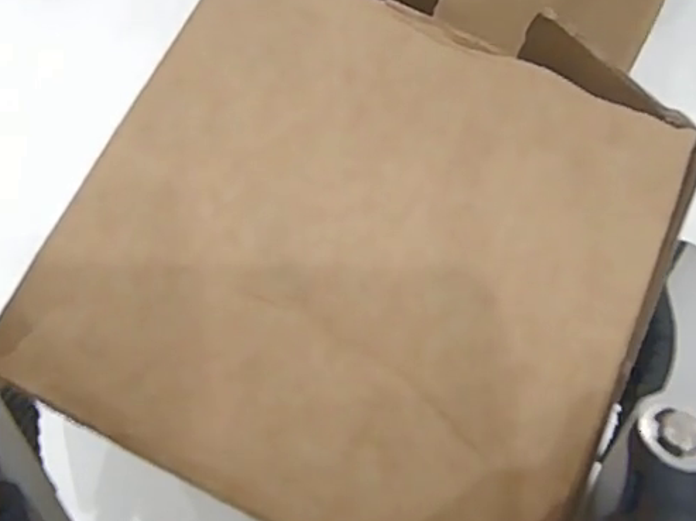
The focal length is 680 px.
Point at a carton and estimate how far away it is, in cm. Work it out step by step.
Location: (357, 290)
Endpoints: (115, 133), (614, 392)
Span in the image = √((614 − 115)² + (392 − 133)²) = 562 px
Actual span ≈ 8.0 cm
Depth = focal length × actual span / span in the image = 680 × 8.0 / 562 = 9.7 cm
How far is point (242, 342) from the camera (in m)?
0.091
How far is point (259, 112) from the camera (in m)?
0.102
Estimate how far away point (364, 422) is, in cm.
8.8
